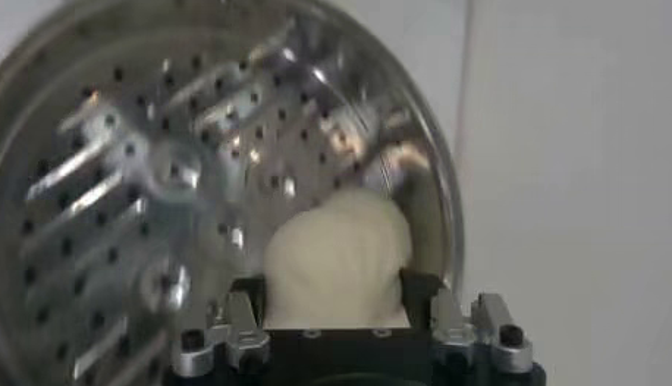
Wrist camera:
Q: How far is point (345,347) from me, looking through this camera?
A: 15.8 cm.
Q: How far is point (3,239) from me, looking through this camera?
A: 26.6 cm.
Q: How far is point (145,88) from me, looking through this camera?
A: 32.0 cm.
